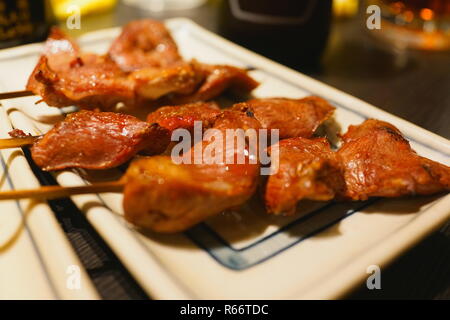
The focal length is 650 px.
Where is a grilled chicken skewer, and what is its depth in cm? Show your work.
Location: (128, 72)
Edges: (32, 72), (256, 82)
Size in pixels = sqrt((256 - 32)^2 + (82 - 72)^2) = 224 px
Real size ≈ 10.5 cm
Depth = focal length * real size / size in pixels = 650 * 10.5 / 224 = 30.5 cm
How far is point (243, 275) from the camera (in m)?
0.225
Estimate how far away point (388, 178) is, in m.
0.251
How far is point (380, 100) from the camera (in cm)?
37.2
